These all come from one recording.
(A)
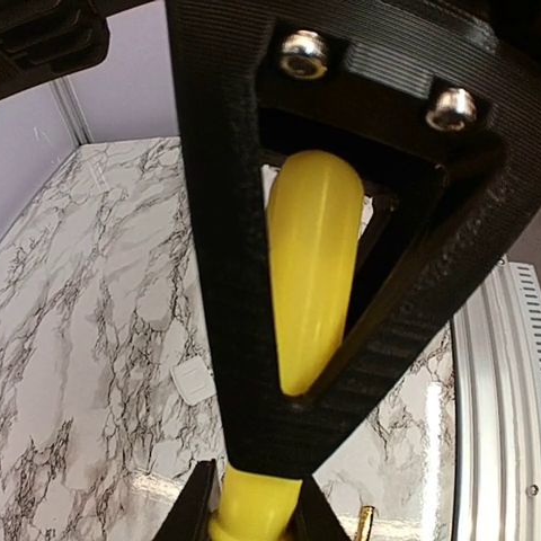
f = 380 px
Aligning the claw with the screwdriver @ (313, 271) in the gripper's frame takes 0.01 m right and 0.06 m up.
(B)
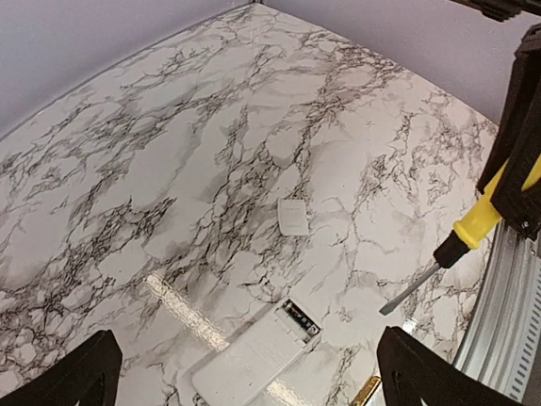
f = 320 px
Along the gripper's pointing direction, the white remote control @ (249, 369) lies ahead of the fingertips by 0.10 m.
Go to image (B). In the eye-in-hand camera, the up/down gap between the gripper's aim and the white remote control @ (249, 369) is 0.17 m down.
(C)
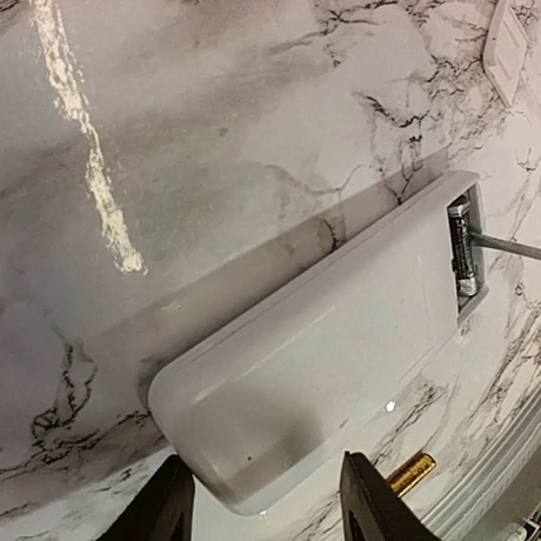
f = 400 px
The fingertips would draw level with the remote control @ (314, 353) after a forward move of 0.01 m.
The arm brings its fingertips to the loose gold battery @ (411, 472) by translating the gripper 0.07 m right, 0.08 m down and 0.05 m forward.
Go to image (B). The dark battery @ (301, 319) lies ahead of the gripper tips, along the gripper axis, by 0.15 m.
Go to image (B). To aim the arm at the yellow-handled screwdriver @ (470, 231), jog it 0.11 m right and 0.01 m up.
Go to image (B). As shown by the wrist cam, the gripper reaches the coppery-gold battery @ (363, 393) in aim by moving down.
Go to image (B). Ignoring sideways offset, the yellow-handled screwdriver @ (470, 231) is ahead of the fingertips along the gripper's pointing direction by 0.05 m.
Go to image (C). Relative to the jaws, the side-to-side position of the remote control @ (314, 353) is 0.01 m right.
